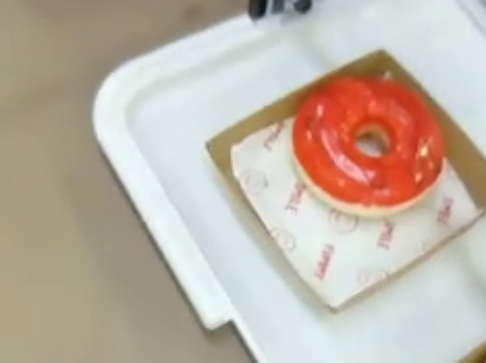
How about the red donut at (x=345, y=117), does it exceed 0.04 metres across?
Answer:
yes
